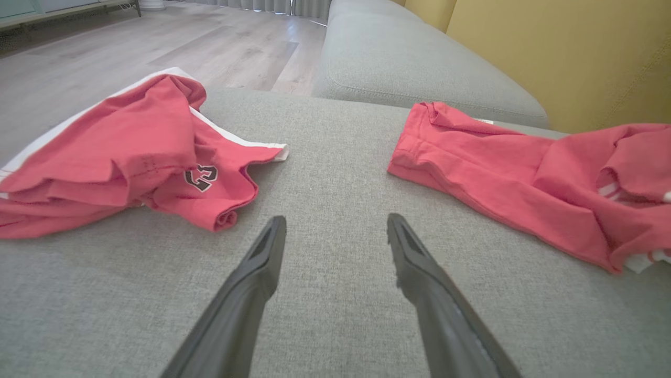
Q1. Order the spot at pixel (469, 290) and the spot at pixel (295, 82) by distance to the camera: which is closest?
A1. The spot at pixel (469, 290) sits closer.

Q2. ok so the spot at pixel (350, 359) and the spot at pixel (574, 288), which one is further away from the camera in this shot
A2. The spot at pixel (574, 288) is more distant.

Q3. Verify: the spot at pixel (513, 245) has smaller depth from the camera than the spot at pixel (380, 352). (yes/no)
A3. No

Q4. How far apart are the spot at pixel (350, 359) and the spot at pixel (380, 352) in real space, point to point?
A4. Looks like 17 mm.

Q5. What's the camera depth reading for the spot at pixel (99, 205)?
A5. Somewhere near 151 mm.

